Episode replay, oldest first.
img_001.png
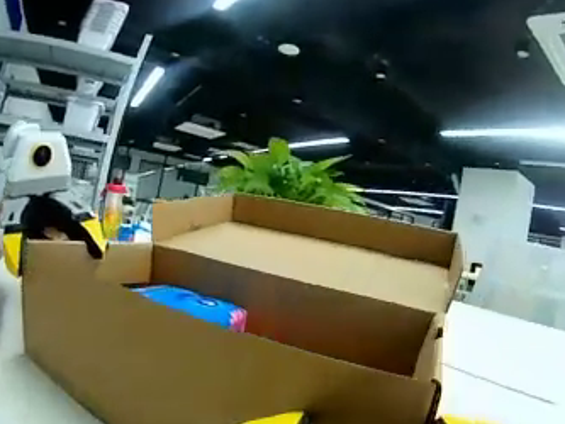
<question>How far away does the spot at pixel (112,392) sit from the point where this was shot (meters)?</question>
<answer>0.17 metres</answer>
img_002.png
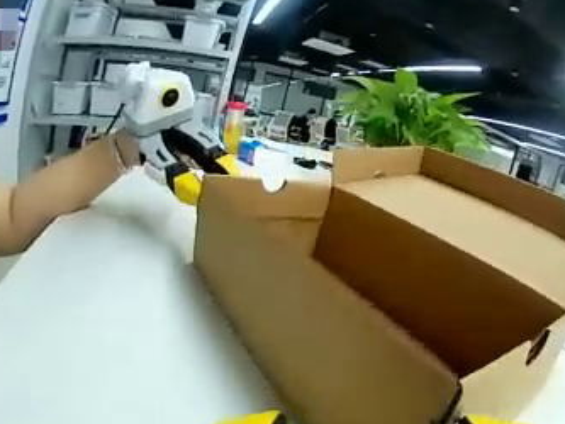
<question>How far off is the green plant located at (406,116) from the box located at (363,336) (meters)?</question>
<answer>0.71 metres</answer>
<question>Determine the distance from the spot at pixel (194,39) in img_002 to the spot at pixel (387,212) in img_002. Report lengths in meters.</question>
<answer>2.61 metres</answer>
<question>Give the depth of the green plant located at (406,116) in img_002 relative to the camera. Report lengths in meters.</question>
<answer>0.75 metres</answer>
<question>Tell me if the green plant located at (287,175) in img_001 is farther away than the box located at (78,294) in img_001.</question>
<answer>Yes</answer>
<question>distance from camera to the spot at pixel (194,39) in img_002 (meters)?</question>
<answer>2.42 metres</answer>
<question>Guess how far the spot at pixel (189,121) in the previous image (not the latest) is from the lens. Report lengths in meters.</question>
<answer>5.48 metres</answer>
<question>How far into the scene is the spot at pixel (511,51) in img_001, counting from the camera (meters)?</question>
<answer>2.27 metres</answer>
